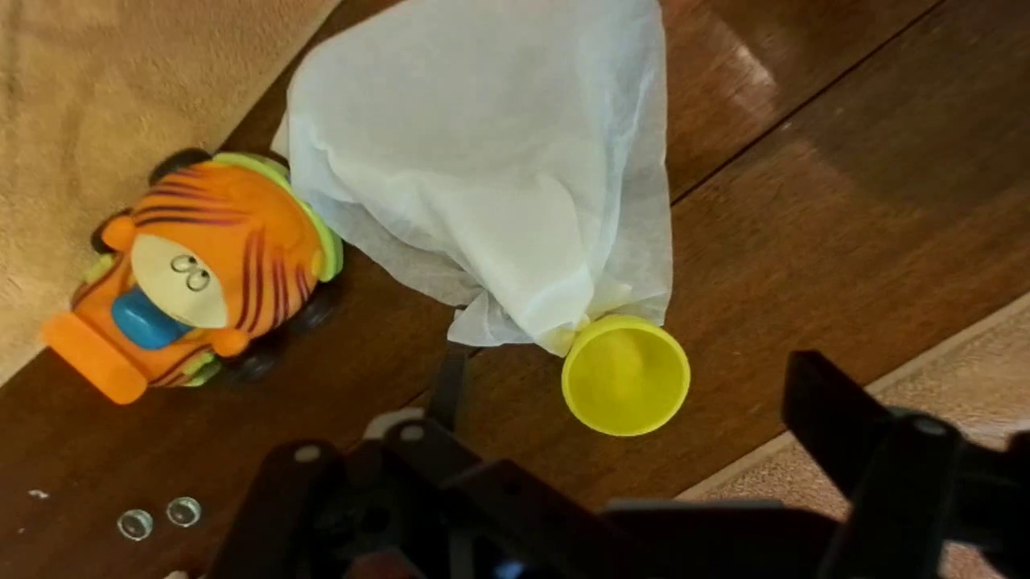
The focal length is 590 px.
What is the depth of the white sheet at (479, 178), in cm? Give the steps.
Real size ≈ 17.5 cm
Edges: (290, 178), (667, 178)
Size in the image = 667 - 290 = 377 px
Depth = focal length × real size / size in the image = 590 × 17.5 / 377 = 27.4 cm
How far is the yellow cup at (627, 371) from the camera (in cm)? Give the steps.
Real size ≈ 6.0 cm
Edges: (606, 434), (645, 319)
Size in the image = √((645 - 606)² + (434 - 319)²) = 121 px
Depth = focal length × real size / size in the image = 590 × 6.0 / 121 = 29.3 cm
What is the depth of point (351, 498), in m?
0.11
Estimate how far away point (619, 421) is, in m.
0.29
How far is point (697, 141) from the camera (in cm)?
28.2
